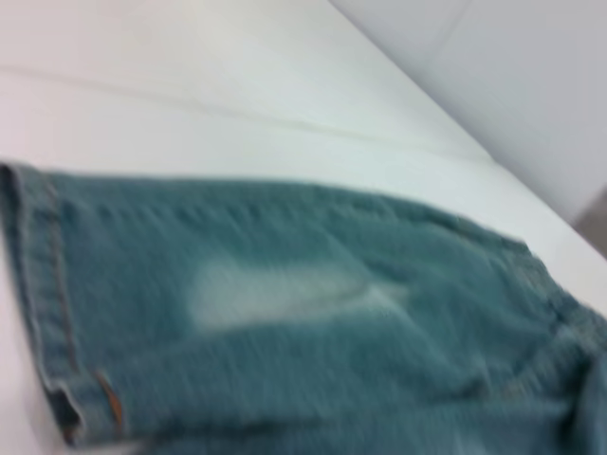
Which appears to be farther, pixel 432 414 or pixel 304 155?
pixel 304 155

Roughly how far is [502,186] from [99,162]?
2.250 feet

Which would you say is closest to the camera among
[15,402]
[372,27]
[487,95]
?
[15,402]

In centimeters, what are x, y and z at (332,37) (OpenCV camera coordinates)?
(6.2, -34.3, 103.1)

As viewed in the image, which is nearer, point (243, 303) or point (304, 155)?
point (243, 303)

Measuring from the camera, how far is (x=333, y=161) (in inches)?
23.87

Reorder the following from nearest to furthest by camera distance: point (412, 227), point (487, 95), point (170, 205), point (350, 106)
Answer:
point (170, 205)
point (412, 227)
point (350, 106)
point (487, 95)

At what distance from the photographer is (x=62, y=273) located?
0.964 feet

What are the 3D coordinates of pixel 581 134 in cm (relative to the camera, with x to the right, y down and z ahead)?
(47.1, -16.0, 96.8)

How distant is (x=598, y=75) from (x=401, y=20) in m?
0.399

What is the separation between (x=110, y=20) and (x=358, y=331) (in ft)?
1.329

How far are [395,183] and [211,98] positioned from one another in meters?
0.231

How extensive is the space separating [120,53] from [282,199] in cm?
20.9

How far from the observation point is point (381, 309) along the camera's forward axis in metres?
0.377

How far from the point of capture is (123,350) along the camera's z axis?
0.280 meters

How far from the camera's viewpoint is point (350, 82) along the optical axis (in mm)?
872

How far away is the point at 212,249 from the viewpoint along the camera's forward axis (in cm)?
37.4

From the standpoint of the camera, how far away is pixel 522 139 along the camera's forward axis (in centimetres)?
103.0

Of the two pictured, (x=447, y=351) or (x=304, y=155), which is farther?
(x=304, y=155)

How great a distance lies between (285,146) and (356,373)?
29.0 cm

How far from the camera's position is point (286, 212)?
45.6 centimetres

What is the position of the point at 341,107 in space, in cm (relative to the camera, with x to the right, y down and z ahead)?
(5.8, -16.2, 75.9)

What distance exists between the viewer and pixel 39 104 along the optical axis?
0.400 m
